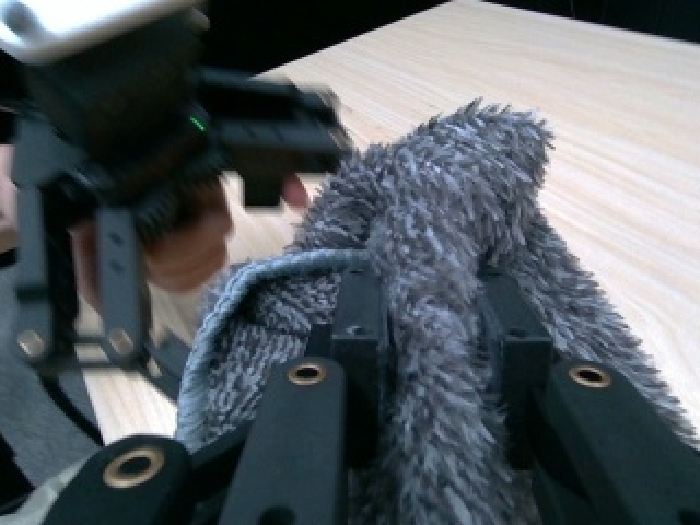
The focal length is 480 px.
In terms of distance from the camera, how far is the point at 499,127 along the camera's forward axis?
105 mm

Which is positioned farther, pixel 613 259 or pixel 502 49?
pixel 502 49

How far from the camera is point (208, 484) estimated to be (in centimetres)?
6.6

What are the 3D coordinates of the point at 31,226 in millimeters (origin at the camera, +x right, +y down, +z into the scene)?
(-101, -12, 156)

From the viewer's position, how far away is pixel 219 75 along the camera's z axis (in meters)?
0.20

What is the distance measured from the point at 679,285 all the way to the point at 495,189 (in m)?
0.22

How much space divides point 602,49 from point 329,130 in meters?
0.43

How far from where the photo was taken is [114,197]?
0.16 m

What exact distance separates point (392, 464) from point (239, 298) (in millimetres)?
52

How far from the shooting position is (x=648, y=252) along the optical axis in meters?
0.27

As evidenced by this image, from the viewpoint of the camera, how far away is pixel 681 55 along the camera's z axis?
1.466ft

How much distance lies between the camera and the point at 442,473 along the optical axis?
0.228ft

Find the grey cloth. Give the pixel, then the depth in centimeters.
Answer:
(434,219), 9.1 centimeters

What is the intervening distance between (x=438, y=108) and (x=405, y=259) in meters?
0.39

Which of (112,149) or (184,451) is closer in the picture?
(184,451)

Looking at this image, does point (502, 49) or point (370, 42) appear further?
point (370, 42)

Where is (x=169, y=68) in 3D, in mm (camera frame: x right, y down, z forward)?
(-60, -65, 162)

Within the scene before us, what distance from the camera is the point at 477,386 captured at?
7.7 centimetres
